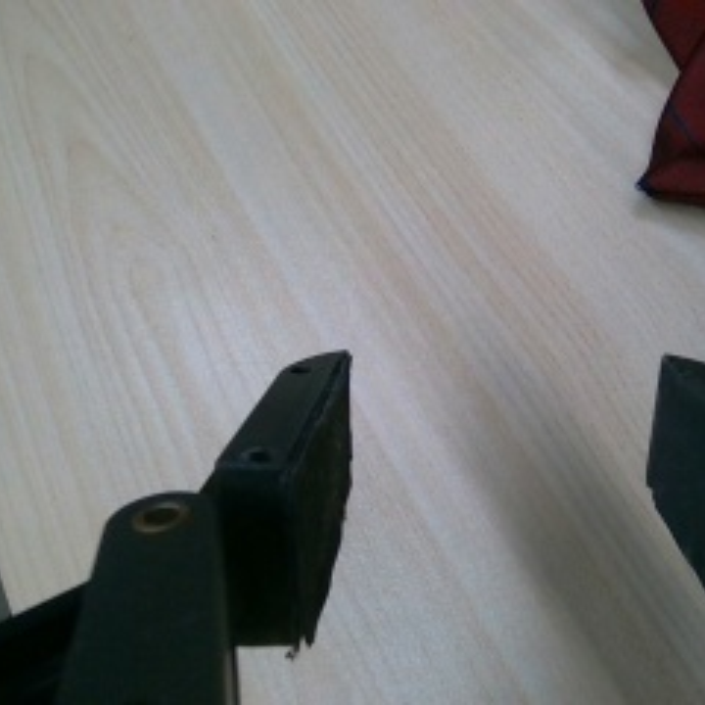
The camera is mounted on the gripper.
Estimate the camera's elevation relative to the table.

5.7 inches.

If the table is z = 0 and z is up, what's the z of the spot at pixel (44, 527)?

0.0 inches.

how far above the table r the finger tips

1.4 inches.

